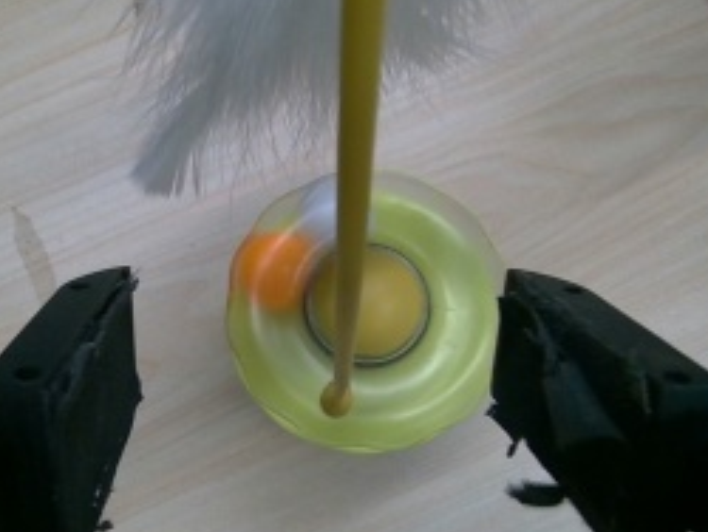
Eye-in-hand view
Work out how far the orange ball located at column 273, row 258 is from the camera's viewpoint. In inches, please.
Approximately 7.2 inches.
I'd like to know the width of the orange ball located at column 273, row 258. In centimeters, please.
About 2.3 centimeters.
